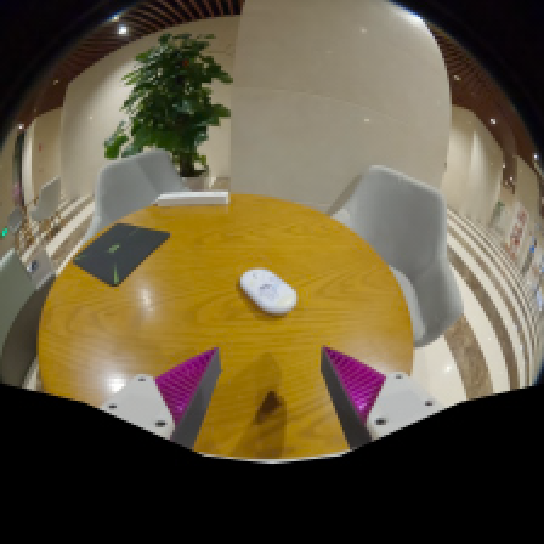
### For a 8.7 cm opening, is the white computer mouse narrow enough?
yes

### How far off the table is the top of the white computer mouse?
Its top is 2.4 cm up.

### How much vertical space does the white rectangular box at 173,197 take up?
It stands 3.0 cm high.

